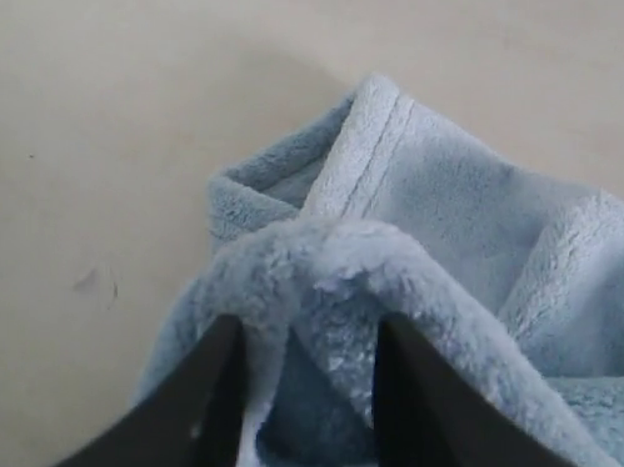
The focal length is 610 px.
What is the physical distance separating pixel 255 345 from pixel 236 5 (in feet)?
0.841

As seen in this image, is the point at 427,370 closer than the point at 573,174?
Yes

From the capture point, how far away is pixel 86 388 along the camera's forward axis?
0.886ft

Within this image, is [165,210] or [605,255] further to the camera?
[165,210]

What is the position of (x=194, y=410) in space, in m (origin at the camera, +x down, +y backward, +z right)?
(0.023, -0.083, -0.015)

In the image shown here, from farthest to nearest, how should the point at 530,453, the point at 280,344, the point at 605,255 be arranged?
the point at 605,255 → the point at 280,344 → the point at 530,453

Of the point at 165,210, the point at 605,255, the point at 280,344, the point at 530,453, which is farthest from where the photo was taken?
the point at 165,210

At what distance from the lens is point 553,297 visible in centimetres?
19.9

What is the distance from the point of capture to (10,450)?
26.5cm

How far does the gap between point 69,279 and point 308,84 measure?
147 mm

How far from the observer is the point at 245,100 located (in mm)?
307

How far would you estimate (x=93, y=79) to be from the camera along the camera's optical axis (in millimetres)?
318

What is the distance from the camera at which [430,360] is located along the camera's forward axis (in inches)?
3.85

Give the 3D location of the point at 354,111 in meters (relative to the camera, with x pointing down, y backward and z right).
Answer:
(-0.051, -0.252, 0.018)

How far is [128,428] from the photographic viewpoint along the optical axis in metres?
0.078

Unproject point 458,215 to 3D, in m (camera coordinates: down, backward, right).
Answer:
(-0.007, -0.251, 0.060)

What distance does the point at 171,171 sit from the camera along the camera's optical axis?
301mm

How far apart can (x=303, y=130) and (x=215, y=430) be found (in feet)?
0.679

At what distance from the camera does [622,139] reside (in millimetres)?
278

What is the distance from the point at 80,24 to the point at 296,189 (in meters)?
0.161

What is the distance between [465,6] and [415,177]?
119 millimetres

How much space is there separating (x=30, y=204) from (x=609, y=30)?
0.295 m
